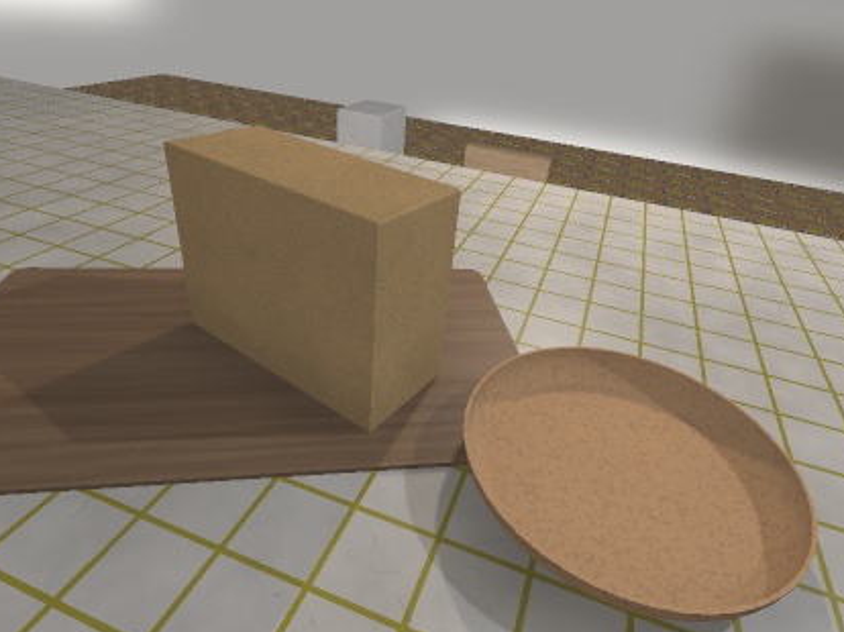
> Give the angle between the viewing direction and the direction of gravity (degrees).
57
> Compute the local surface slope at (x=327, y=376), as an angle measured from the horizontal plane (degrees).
90
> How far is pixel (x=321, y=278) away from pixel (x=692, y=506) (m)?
0.208
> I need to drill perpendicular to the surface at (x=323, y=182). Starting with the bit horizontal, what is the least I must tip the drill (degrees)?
90
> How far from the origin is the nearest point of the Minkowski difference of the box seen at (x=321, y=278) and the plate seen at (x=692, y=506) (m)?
0.034
